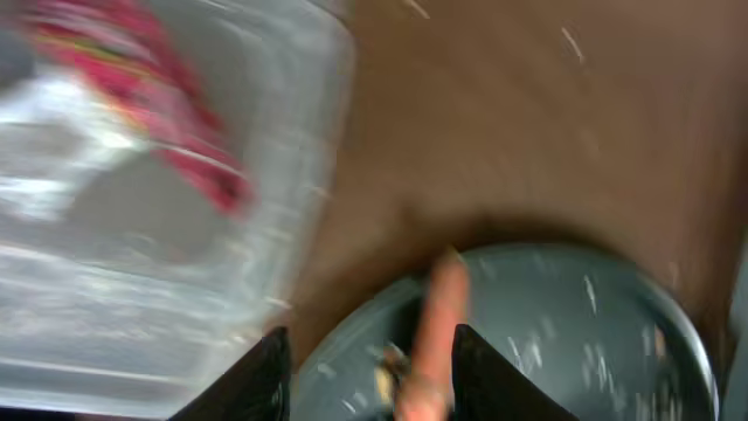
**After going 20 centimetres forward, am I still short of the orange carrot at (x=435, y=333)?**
No

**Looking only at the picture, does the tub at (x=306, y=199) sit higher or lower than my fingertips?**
Higher

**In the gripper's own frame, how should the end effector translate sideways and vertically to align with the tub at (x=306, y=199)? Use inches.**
1.7 inches left, 1.0 inches down

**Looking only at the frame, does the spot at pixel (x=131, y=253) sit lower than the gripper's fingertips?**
No

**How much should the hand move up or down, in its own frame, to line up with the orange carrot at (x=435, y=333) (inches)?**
4.0 inches down

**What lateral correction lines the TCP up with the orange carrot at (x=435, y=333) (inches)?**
1.5 inches right

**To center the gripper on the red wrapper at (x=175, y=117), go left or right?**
Left

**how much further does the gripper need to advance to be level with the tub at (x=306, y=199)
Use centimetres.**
Approx. 14.6 centimetres

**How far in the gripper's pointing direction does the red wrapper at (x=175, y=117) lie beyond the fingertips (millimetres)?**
Approx. 137 millimetres

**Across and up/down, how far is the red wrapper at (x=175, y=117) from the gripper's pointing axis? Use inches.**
4.3 inches left, 1.1 inches up

